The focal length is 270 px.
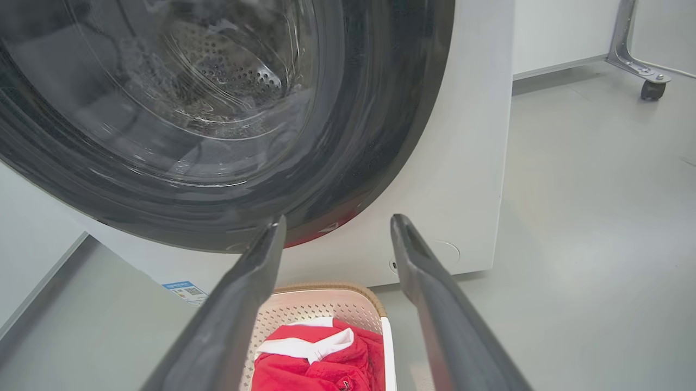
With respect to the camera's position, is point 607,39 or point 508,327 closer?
point 508,327

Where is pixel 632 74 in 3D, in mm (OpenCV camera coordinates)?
(812, -406, 717)

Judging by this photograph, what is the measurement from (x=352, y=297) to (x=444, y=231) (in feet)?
0.546

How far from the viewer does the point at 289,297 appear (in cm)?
41.0

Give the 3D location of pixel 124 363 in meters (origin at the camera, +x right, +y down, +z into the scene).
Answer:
(-0.526, 0.348, 0.608)

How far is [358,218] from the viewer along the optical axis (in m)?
0.371

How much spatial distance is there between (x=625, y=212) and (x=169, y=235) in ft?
2.541

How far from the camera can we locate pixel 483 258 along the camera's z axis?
436 millimetres

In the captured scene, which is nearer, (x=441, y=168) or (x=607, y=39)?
(x=441, y=168)

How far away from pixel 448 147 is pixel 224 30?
26.9 centimetres

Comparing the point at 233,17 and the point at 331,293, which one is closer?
the point at 233,17

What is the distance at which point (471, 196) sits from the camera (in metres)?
0.350

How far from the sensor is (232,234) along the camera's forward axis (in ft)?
1.180

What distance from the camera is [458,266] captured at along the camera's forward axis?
44.8 centimetres

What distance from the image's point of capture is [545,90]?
0.884 meters

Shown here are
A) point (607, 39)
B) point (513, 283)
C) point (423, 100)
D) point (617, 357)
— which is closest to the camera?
point (423, 100)

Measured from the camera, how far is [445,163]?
0.317m

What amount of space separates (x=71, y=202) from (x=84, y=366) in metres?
0.569

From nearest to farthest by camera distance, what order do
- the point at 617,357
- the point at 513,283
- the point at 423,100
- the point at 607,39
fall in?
the point at 423,100
the point at 617,357
the point at 513,283
the point at 607,39

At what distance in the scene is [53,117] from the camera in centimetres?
28.4

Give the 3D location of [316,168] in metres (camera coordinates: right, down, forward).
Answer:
(-0.036, -0.056, 0.307)

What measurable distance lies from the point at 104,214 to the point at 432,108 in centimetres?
42.5

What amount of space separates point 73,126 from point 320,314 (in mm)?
401
